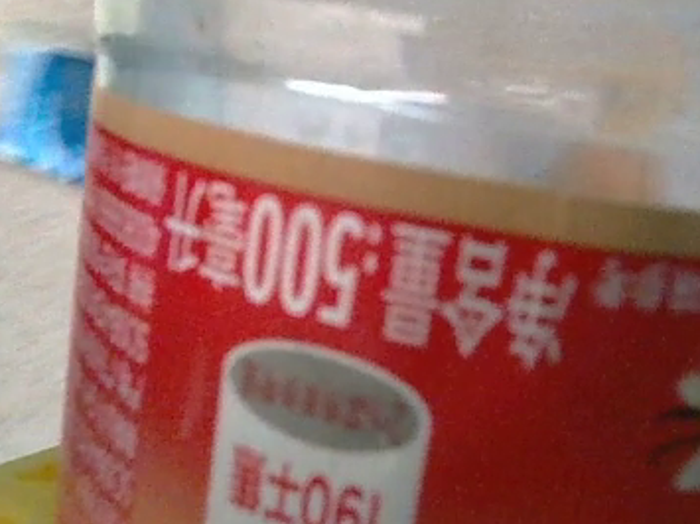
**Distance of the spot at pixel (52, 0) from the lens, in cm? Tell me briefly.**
The spot at pixel (52, 0) lies at roughly 34.7 centimeters from the camera.

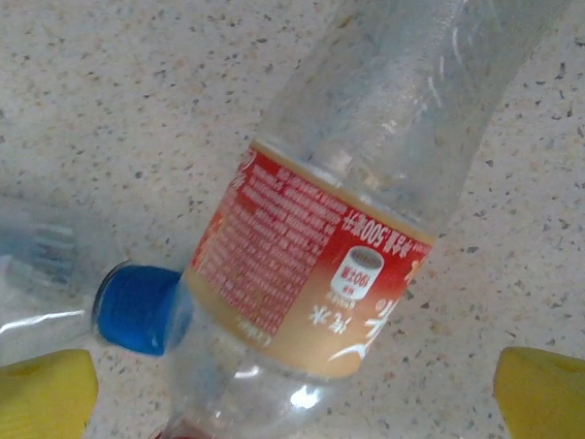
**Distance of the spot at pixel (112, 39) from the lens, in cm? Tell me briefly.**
The spot at pixel (112, 39) lies at roughly 17.4 centimeters from the camera.

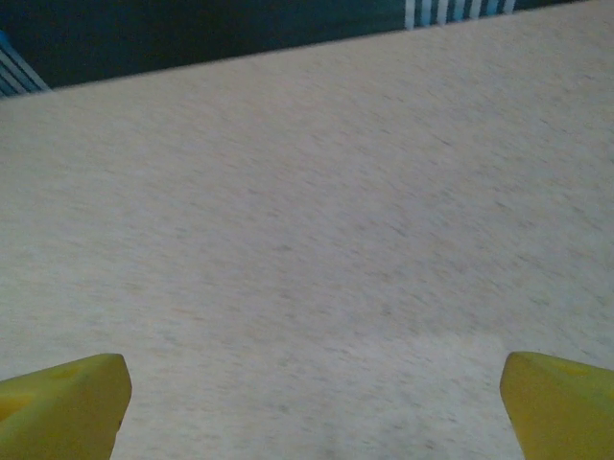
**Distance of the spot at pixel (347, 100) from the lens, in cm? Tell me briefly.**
The spot at pixel (347, 100) lies at roughly 40.5 centimeters from the camera.

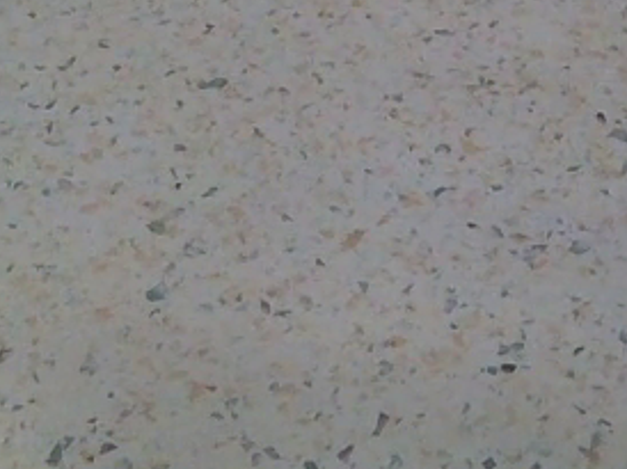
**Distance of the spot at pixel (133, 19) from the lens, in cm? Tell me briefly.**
The spot at pixel (133, 19) lies at roughly 24.2 centimeters from the camera.

